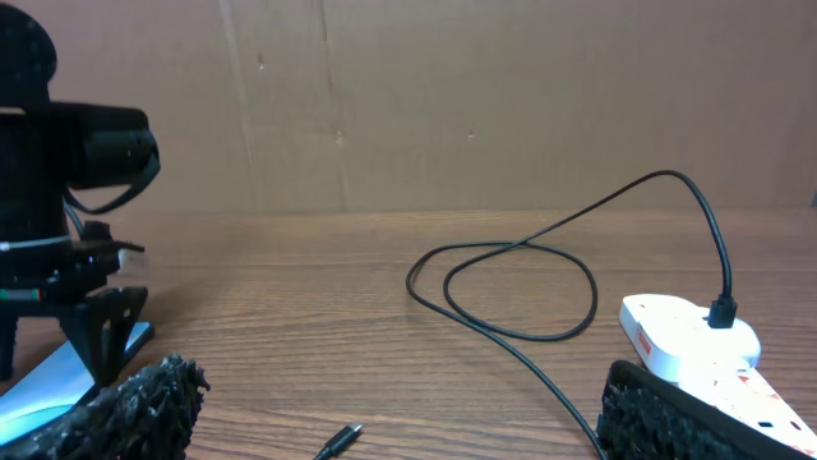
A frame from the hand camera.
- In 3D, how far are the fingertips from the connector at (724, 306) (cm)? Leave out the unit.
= 28.3
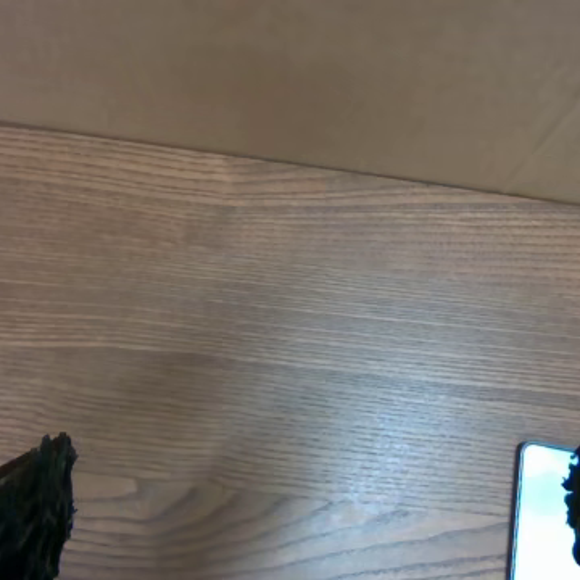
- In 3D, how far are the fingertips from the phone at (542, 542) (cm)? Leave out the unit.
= 33.5
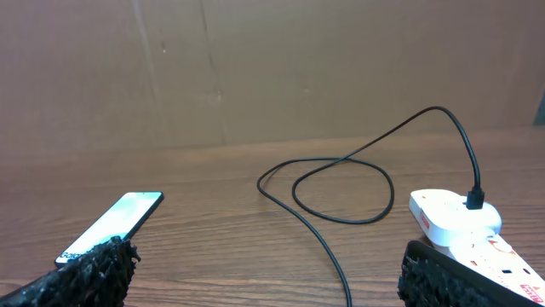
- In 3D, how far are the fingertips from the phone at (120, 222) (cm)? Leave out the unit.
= 39.3
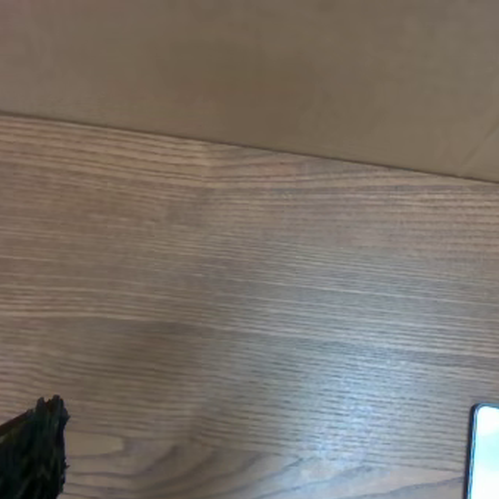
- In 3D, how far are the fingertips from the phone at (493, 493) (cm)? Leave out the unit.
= 33.5
